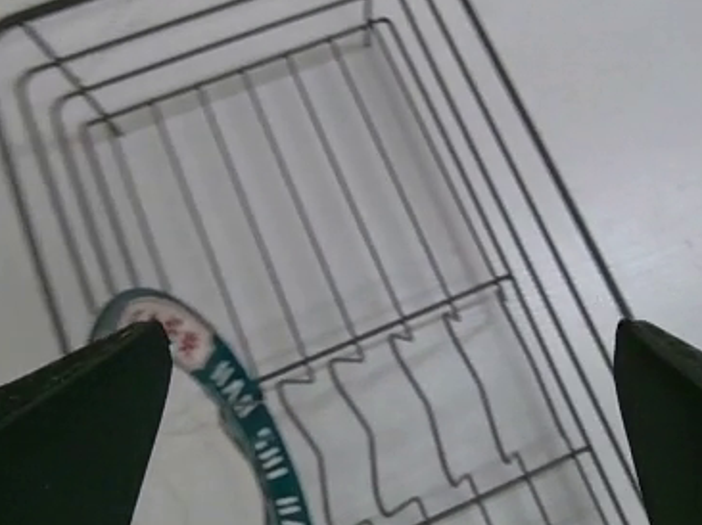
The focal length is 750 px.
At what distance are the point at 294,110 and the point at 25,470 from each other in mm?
418

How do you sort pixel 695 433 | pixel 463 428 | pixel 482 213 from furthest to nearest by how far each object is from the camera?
1. pixel 482 213
2. pixel 463 428
3. pixel 695 433

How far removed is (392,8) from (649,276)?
0.829 feet

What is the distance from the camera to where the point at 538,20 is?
1.688 feet

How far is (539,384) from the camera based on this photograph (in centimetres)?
44.5

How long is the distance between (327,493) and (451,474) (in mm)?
73

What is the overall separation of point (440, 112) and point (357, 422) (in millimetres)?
209

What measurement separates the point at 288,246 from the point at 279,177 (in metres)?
0.047

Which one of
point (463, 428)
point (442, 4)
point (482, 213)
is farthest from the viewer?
point (442, 4)

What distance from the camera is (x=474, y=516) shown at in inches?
16.91

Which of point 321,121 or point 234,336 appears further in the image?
point 321,121

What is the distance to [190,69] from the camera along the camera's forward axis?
0.508 meters

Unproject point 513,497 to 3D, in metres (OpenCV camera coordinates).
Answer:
(0.095, 0.137, 0.432)

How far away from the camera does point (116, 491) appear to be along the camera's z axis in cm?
12.9

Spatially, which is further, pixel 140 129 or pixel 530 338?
pixel 140 129

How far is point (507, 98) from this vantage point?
0.500 metres

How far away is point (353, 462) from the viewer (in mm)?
440

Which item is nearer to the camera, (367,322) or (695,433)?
(695,433)

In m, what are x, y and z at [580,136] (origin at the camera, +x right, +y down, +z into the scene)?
(0.153, -0.084, 0.491)

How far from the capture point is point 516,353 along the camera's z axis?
1.493 feet

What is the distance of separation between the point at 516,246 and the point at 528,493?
0.151 metres

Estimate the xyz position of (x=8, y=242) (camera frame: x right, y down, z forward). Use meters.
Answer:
(-0.212, -0.013, 0.483)

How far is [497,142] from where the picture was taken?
49.1 centimetres
